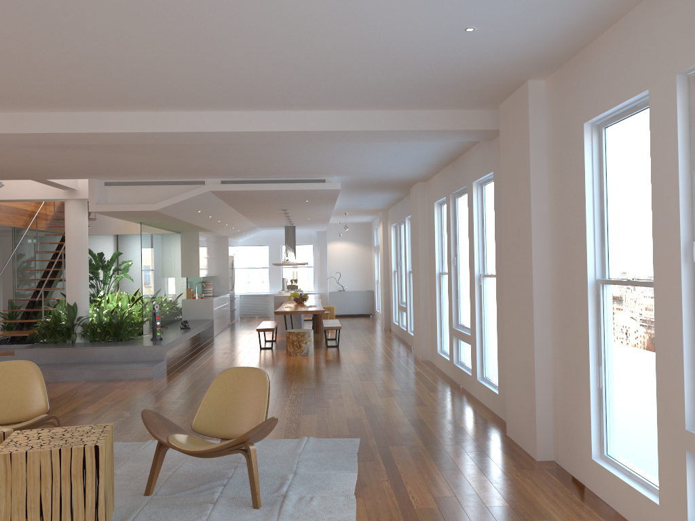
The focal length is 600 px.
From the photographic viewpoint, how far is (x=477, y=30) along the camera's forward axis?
137 inches

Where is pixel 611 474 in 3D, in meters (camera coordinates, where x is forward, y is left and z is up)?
(3.55, -1.56, -1.26)

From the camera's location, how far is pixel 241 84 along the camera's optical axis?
4.39m

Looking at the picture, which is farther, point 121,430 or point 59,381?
point 59,381

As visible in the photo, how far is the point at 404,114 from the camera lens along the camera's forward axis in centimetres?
522

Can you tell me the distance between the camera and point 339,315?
17692 mm

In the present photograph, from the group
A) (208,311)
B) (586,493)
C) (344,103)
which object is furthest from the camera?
(208,311)

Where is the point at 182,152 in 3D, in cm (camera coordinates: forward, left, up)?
(641, 176, 115)

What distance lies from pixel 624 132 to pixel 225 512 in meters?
3.26

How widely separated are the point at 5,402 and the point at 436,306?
5514 mm

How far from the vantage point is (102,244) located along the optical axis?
44.4 ft

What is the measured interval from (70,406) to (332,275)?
11.5 meters

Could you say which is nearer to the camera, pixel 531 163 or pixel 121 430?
pixel 531 163

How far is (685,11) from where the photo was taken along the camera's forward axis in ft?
9.07

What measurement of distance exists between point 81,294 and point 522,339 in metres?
7.14

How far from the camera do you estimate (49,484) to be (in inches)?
125

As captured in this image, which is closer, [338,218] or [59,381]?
[59,381]

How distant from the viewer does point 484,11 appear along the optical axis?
321cm

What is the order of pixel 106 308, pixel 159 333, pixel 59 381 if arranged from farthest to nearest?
pixel 106 308, pixel 159 333, pixel 59 381

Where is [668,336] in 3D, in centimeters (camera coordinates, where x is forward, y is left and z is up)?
(295, -157, -37)

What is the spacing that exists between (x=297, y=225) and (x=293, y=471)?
11499 mm

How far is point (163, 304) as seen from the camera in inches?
451

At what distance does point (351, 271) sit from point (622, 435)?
14265mm
